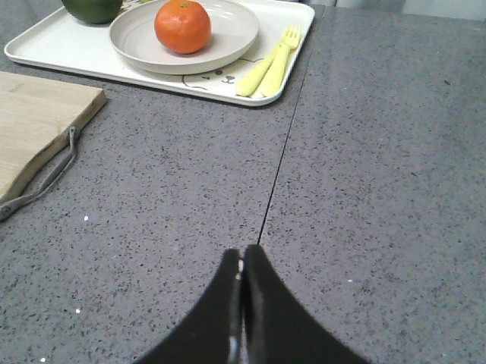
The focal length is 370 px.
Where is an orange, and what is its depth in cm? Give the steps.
Position in the image: (183, 23)
Opposite edges: (154, 26), (210, 26)
Size in the image = 210 − 154 = 56 px
Actual size ≈ 7.1 cm
Depth = focal length × actual size ÷ size in the image = 370 × 7.1 ÷ 56 = 46.9 cm
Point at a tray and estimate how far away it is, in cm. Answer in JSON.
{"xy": [61, 43], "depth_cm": 53.1}
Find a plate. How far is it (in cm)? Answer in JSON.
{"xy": [235, 26], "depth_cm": 56.4}
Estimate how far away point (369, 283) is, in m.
0.278
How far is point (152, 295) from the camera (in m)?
0.274
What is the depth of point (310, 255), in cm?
29.5
